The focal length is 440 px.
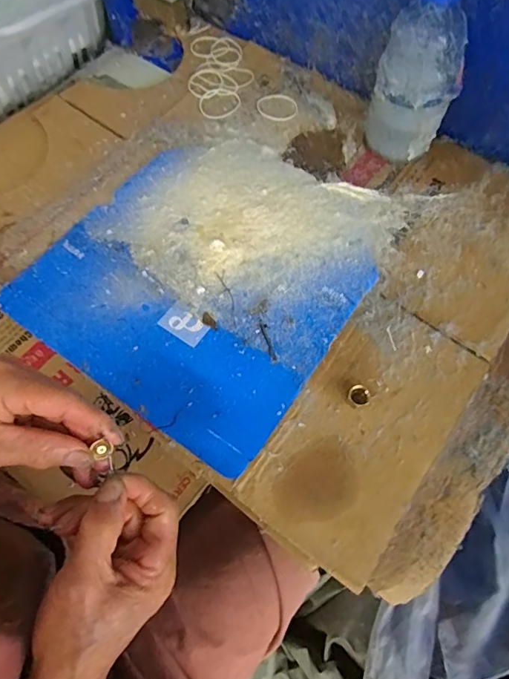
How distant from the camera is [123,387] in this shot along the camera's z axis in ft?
1.331

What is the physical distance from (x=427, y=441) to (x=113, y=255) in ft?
1.181

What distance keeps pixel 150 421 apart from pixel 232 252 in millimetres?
191

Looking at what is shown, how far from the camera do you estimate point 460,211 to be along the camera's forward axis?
498 mm

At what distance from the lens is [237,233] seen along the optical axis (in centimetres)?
47.2

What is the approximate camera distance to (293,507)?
373 millimetres

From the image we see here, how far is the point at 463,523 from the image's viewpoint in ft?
1.242

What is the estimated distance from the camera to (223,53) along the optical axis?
60.4 cm

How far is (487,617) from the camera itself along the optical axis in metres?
0.583

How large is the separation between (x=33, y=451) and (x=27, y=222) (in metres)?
0.307

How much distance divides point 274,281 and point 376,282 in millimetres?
105

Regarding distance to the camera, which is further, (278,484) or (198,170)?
(198,170)

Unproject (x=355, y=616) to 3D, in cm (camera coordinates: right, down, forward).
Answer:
(15.8, 43.1, 69.9)

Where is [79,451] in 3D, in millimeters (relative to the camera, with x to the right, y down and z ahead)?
(-112, 72, 287)

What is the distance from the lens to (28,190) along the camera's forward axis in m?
0.501

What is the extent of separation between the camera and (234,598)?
1.366ft

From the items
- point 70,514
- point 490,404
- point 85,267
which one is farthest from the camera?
point 85,267

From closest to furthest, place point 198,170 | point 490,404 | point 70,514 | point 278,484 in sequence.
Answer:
point 70,514 < point 278,484 < point 490,404 < point 198,170

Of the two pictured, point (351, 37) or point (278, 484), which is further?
point (351, 37)

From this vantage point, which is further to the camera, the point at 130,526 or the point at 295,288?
the point at 295,288

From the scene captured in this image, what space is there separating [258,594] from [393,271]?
34.5 centimetres

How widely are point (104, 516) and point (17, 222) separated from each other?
0.351 m

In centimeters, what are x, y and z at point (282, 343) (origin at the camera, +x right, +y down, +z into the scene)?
(2.7, 0.4, 42.4)
